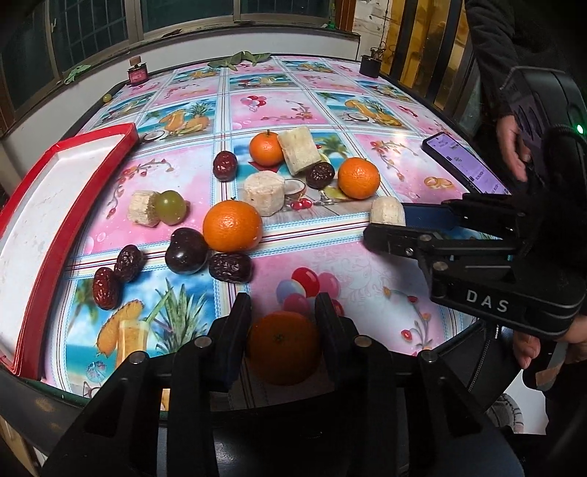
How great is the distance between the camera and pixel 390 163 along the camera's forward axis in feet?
0.734

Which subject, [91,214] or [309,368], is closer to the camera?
[309,368]

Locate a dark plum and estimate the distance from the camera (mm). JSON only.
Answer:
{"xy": [186, 250], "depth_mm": 125}

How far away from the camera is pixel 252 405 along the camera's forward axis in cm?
9.7

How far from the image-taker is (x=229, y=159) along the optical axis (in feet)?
0.596

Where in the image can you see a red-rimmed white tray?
(73, 176)

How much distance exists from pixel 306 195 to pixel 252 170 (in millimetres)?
56

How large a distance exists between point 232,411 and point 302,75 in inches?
22.08

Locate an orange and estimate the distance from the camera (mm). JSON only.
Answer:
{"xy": [283, 346], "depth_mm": 87}

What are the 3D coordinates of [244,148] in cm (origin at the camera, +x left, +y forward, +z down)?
(3.9, 22.0, -9.5)

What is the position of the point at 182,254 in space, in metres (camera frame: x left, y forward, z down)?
(0.058, 0.124, 0.008)

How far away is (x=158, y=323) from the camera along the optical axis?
117 millimetres

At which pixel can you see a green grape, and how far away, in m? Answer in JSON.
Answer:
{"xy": [170, 206], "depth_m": 0.146}

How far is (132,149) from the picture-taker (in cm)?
22.5

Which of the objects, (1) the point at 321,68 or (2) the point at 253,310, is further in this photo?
(1) the point at 321,68

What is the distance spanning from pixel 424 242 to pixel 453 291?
0.036 meters

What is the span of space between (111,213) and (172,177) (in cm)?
7.1

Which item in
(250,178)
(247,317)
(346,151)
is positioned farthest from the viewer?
(346,151)

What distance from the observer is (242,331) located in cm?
9.5

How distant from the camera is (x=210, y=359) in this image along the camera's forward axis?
72 mm

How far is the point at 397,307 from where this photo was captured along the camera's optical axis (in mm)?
129
